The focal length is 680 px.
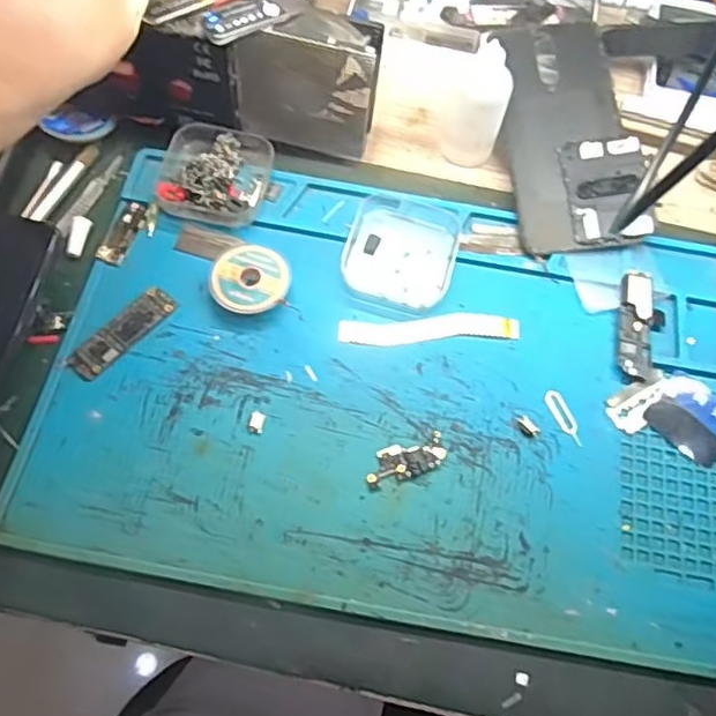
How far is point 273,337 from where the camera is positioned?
15.09 inches

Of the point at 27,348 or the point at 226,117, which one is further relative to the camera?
the point at 226,117

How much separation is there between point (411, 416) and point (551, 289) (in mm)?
118

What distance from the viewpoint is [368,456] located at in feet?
1.171

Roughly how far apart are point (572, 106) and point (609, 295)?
0.131m

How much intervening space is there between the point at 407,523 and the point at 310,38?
10.32 inches

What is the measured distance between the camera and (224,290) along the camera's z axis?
384mm

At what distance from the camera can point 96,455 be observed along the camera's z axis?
0.350 meters

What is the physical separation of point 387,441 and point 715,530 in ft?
0.574

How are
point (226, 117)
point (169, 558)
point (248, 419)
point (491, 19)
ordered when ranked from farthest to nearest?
1. point (491, 19)
2. point (226, 117)
3. point (248, 419)
4. point (169, 558)

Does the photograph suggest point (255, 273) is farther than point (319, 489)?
Yes

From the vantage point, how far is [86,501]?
339 mm

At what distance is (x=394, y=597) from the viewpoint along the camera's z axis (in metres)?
0.326

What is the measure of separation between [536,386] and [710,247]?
152 mm

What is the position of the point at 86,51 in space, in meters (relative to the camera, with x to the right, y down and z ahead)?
(-0.109, -0.123, 0.272)

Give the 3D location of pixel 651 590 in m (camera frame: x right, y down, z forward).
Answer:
(0.146, 0.115, 0.337)

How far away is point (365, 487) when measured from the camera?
35.0cm

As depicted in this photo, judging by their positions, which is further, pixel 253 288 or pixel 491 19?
pixel 491 19

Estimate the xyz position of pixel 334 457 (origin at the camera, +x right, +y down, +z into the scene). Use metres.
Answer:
(-0.012, 0.052, 0.356)

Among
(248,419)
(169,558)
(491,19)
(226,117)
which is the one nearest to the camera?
(169,558)

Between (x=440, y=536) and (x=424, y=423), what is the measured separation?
0.060 metres

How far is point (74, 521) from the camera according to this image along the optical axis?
33.4cm

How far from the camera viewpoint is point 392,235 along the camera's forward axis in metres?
0.411
